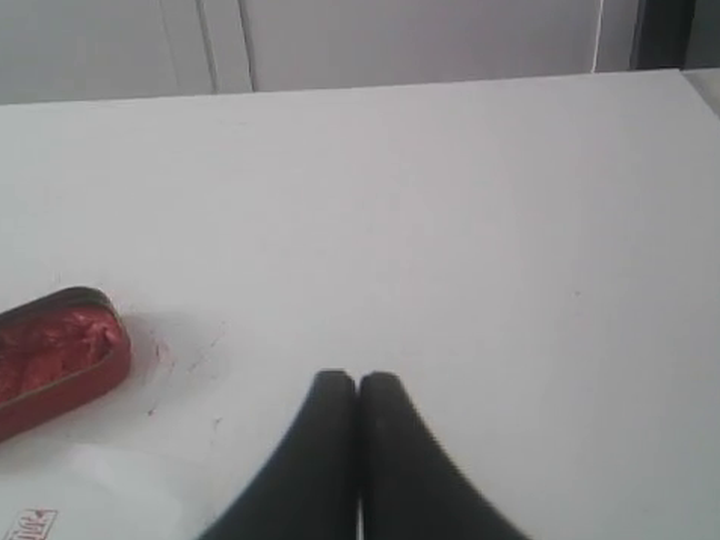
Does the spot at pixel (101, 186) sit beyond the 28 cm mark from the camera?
yes
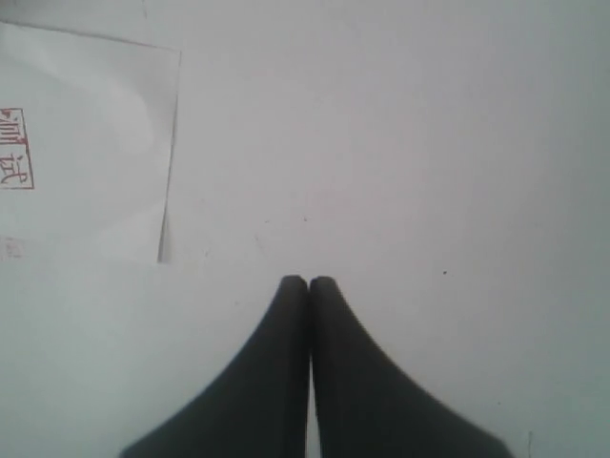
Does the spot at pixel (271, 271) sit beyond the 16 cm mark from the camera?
yes
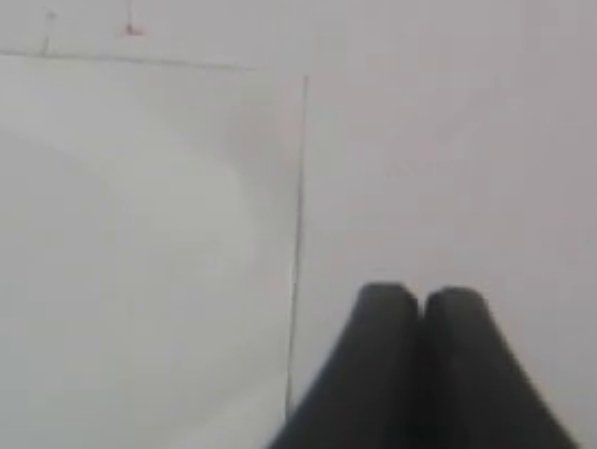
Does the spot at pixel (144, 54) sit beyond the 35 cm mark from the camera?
no
